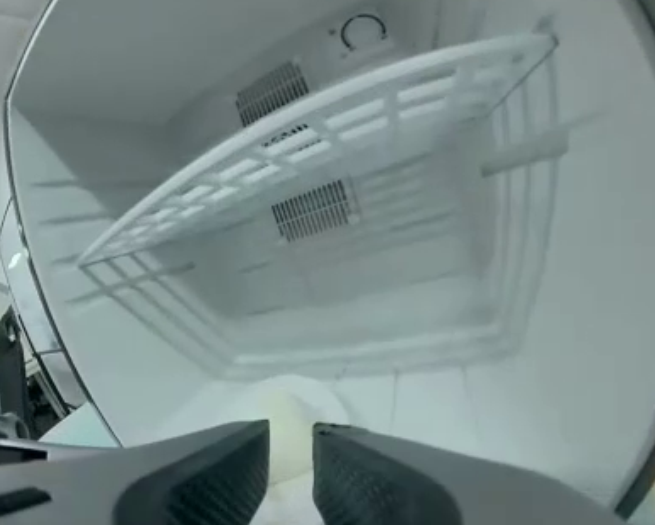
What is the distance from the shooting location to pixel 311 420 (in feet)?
0.54

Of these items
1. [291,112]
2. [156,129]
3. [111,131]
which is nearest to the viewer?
[291,112]

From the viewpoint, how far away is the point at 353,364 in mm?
272

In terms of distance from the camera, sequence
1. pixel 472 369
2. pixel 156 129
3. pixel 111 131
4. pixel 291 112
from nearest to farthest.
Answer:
pixel 291 112, pixel 472 369, pixel 111 131, pixel 156 129

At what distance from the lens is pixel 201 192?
148mm

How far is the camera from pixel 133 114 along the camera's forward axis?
248 millimetres

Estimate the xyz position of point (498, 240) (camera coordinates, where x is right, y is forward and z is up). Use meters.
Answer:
(0.149, 0.210, 0.022)

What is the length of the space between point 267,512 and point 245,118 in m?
0.37

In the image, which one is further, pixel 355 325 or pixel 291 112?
pixel 355 325

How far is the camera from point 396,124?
0.14m

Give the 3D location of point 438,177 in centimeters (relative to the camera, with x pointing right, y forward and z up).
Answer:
(10.7, 24.1, 8.3)

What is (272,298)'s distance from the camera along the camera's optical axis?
31.6cm

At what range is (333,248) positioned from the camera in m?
0.28

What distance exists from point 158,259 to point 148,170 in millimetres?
121

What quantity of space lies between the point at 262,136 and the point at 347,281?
0.662 feet

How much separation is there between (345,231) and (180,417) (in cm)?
28.1

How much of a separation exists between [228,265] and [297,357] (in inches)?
6.02

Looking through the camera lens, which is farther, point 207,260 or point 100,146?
point 207,260

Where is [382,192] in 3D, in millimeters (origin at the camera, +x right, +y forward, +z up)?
(56, 260, 70)

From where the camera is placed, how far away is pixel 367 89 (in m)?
0.09

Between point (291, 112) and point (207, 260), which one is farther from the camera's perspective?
point (207, 260)

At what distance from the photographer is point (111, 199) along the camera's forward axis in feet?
0.73

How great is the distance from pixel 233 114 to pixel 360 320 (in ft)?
0.94
